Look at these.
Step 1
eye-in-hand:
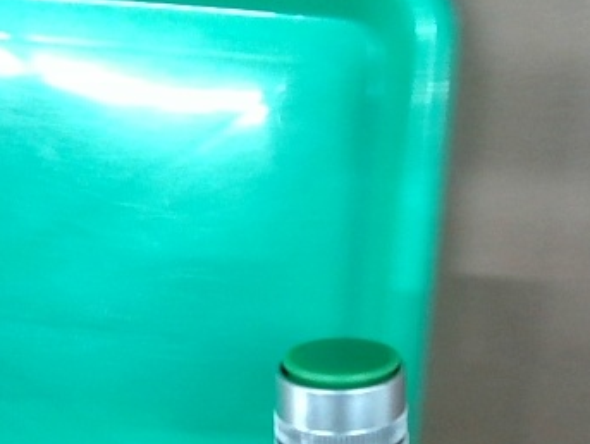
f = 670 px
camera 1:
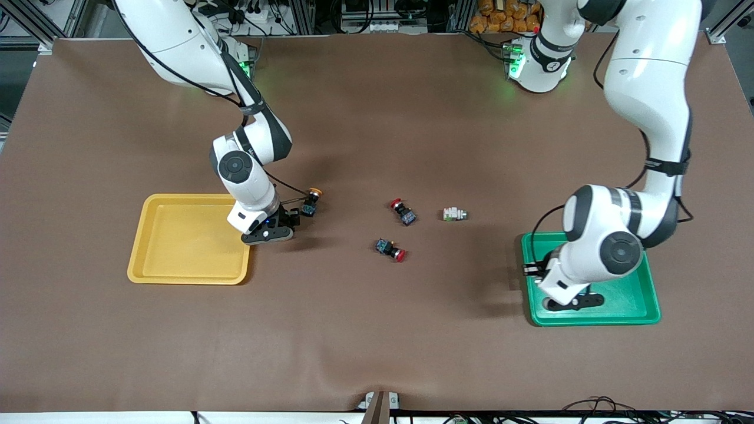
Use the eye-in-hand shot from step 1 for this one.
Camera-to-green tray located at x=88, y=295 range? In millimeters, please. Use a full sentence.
The depth of the green tray located at x=88, y=295 is 233 millimetres.

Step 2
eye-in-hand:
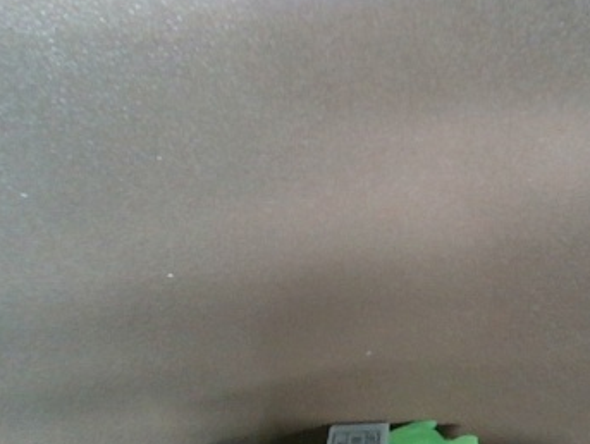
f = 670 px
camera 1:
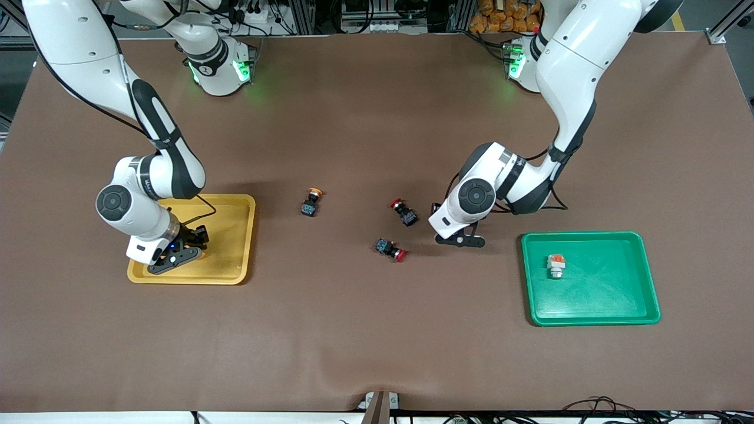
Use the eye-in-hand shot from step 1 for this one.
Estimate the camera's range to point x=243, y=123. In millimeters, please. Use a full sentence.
Point x=243, y=123 lies at roughly 214 millimetres from the camera.

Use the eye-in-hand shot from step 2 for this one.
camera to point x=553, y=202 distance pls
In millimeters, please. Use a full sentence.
The camera sees point x=553, y=202 at a depth of 127 millimetres.

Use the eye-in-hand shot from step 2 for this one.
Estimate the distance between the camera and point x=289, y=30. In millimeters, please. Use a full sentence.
The depth at point x=289, y=30 is 126 millimetres.

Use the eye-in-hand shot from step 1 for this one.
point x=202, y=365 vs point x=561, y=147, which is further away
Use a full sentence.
Of point x=202, y=365 and point x=561, y=147, the more remote from the camera is point x=202, y=365.

